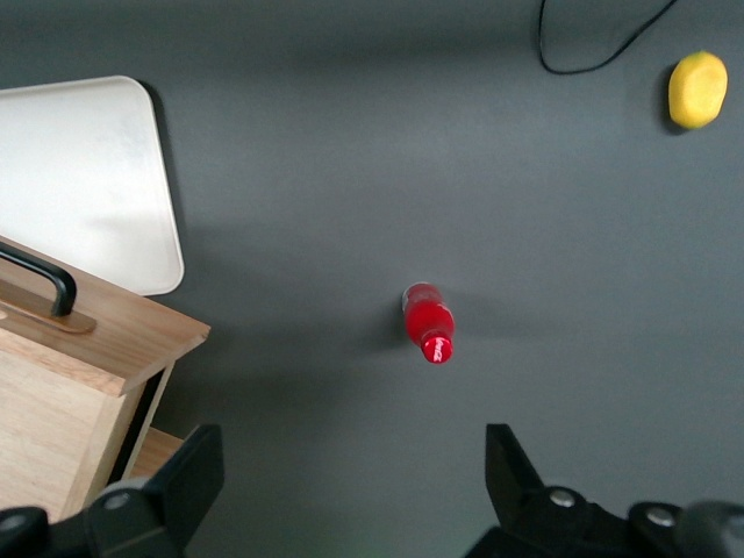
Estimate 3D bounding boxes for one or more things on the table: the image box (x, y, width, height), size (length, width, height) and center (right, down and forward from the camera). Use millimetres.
- red bottle: [402, 282, 53, 82], [43, 42, 193], [58, 34, 498] mm
- yellow lemon: [668, 51, 60, 78], [78, 50, 48], [371, -218, 518] mm

